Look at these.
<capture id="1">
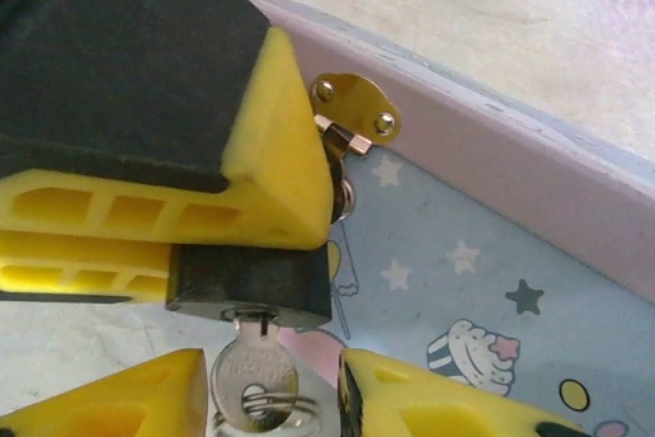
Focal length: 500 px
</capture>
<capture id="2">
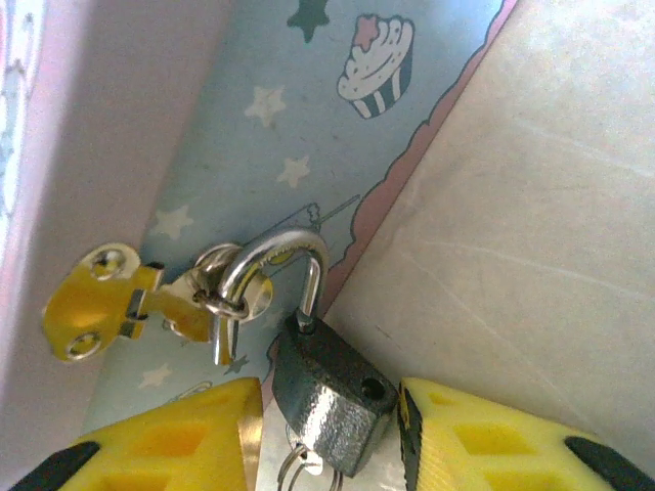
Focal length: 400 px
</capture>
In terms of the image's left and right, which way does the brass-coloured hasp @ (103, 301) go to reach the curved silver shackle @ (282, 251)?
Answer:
right
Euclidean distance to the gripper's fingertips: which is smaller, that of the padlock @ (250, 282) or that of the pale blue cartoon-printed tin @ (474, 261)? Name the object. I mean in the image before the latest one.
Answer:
the padlock
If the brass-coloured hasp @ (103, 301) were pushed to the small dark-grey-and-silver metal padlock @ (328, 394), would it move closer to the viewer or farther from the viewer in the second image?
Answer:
farther
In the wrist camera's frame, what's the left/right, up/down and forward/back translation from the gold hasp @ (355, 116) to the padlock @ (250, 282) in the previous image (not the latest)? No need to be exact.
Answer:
0.02 m to the left, 0.03 m down, 0.02 m back
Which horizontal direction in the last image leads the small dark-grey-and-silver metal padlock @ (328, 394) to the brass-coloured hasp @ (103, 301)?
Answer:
left
